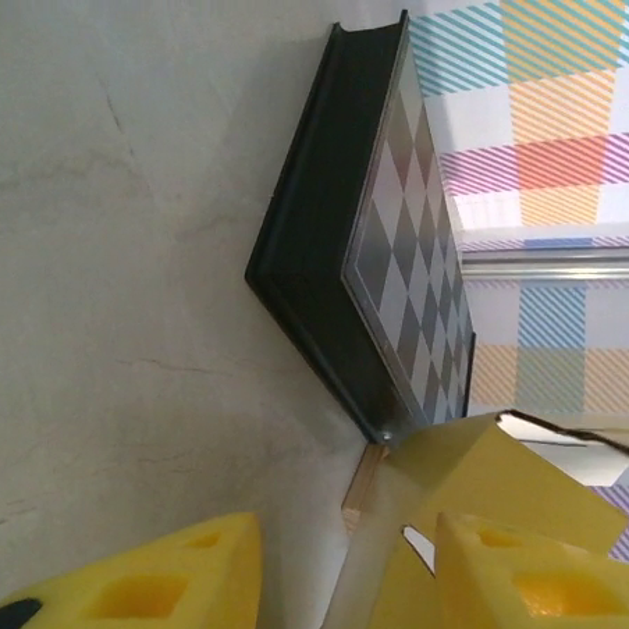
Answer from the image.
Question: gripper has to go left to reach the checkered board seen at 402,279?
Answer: Nope.

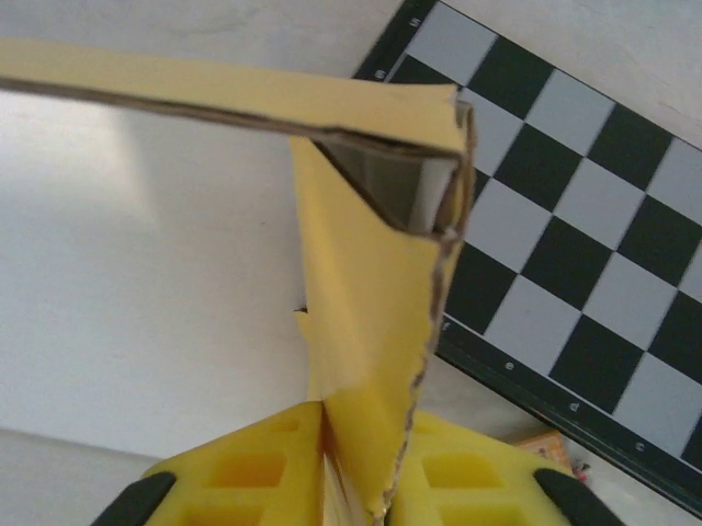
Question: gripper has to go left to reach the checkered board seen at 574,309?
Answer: Nope.

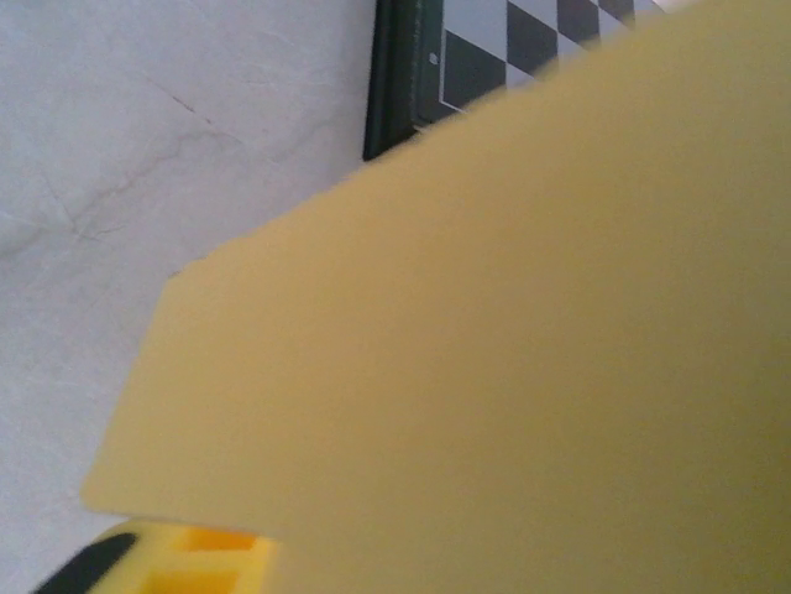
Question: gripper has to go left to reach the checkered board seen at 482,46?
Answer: Nope.

